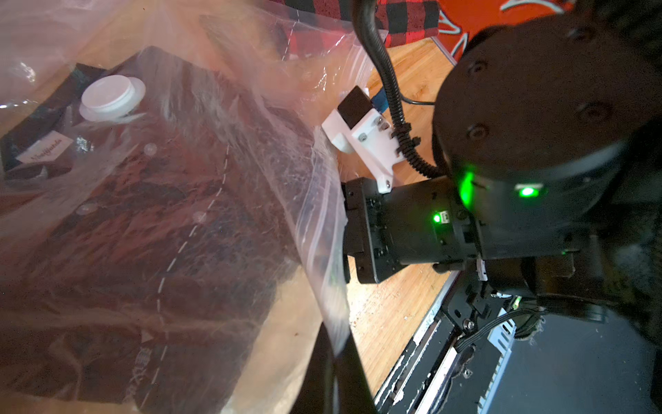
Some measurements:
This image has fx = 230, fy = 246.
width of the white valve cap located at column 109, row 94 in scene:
3.9 centimeters
